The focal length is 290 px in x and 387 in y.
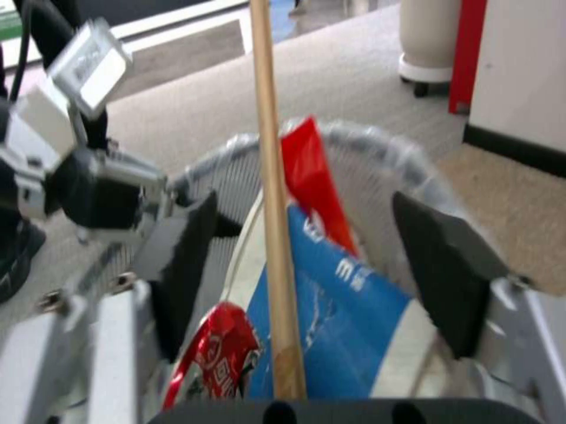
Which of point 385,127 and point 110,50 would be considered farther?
point 385,127

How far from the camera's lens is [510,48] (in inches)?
30.10

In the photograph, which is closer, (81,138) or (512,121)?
(81,138)

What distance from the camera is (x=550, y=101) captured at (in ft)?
2.384

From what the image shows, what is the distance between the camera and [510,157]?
0.844 meters

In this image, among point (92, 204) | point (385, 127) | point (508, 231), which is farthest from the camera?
point (385, 127)

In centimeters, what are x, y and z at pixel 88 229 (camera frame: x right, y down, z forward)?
(-11.7, 0.7, 16.9)

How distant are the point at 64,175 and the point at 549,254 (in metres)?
0.833

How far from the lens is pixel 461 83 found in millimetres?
1047

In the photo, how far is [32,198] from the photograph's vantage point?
0.538ft

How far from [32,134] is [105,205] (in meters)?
0.048

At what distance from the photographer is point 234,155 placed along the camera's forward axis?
21.5 cm

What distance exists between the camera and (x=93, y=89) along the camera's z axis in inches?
6.96

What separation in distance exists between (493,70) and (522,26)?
103mm

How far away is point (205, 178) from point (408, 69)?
129.3cm

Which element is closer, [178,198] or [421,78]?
[178,198]

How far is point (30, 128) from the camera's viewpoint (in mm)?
161

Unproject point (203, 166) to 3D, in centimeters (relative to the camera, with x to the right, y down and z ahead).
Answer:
(-6.3, -2.6, 22.0)

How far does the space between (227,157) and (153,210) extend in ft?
0.195

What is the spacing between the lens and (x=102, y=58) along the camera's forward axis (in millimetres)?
178

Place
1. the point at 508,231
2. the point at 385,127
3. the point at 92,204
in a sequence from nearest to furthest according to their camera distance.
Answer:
the point at 92,204 < the point at 508,231 < the point at 385,127

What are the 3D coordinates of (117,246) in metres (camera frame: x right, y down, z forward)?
(-0.110, 0.017, 0.187)

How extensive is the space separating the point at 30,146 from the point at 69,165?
20mm
